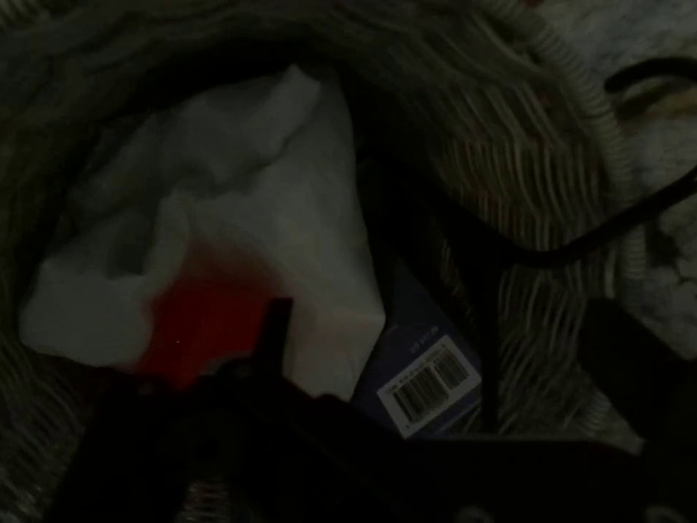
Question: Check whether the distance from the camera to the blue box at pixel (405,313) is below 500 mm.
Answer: Yep

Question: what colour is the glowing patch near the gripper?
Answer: red

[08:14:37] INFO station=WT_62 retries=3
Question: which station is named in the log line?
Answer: the station is WT_62.

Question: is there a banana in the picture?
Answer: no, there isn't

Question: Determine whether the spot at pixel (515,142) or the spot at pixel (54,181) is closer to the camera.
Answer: The spot at pixel (515,142)

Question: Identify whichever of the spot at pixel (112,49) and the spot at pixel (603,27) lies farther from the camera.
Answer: The spot at pixel (603,27)

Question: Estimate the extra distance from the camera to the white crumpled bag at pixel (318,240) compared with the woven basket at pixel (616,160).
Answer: 72 mm

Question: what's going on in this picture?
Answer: it's a dark view down into a woven basket holding a crumpled white bag and a dark blue item with a barcode, with black gripper parts in front.

